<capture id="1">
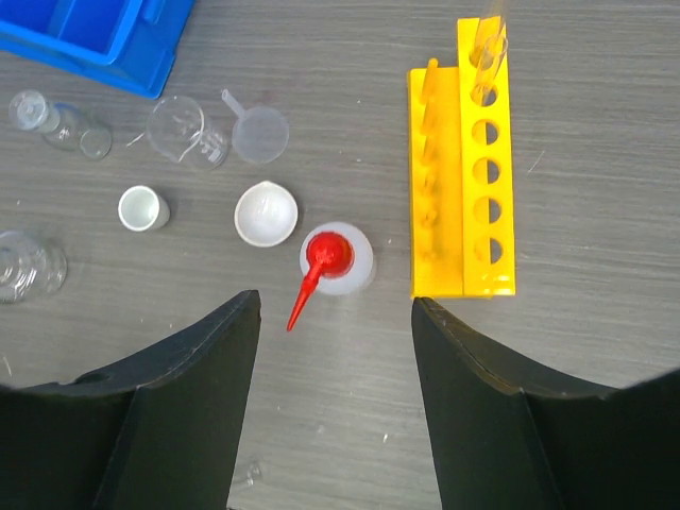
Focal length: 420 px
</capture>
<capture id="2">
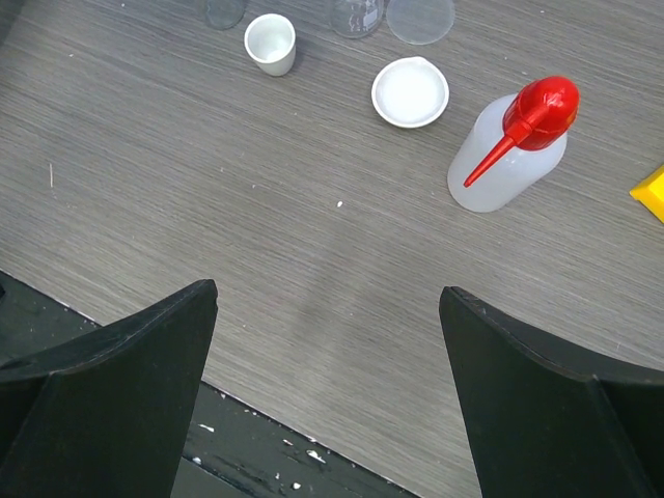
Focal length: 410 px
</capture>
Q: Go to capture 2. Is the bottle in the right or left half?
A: right
